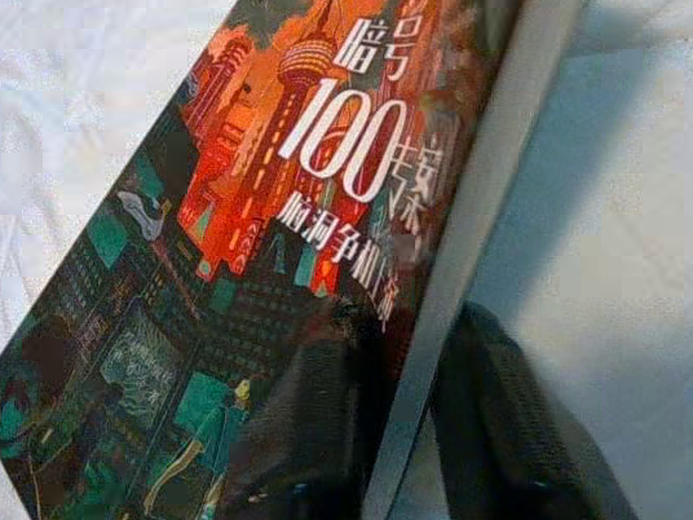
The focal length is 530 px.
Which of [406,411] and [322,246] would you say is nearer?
[406,411]

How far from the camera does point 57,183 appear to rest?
0.239 meters

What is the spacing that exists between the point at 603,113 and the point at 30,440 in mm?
194

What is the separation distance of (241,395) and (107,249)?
3.51 inches

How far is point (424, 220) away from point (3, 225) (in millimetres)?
247

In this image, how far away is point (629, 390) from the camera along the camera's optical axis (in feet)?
0.317

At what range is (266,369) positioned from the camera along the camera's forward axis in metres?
0.116

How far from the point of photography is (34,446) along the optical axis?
6.71 inches

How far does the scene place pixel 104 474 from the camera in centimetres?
14.6

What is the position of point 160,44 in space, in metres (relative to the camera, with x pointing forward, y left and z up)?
(0.221, 0.078, 0.090)

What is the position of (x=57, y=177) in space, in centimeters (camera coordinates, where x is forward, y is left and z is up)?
(24.0, 13.2, 3.7)

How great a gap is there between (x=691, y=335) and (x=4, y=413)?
0.214 metres

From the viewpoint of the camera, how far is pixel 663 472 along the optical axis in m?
0.091

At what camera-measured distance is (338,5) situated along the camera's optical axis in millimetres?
130

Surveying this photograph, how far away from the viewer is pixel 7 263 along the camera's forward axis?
9.56 inches

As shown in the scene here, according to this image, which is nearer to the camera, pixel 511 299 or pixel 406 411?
pixel 406 411

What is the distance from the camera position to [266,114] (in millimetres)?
140

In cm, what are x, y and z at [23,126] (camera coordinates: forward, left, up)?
(26.6, 16.3, 6.8)

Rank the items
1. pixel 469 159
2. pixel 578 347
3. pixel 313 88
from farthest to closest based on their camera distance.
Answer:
1. pixel 313 88
2. pixel 578 347
3. pixel 469 159

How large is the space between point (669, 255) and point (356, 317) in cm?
6.1

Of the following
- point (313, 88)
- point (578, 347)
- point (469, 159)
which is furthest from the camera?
point (313, 88)

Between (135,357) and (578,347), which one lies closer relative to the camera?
(578,347)

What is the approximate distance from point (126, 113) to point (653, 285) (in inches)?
8.15
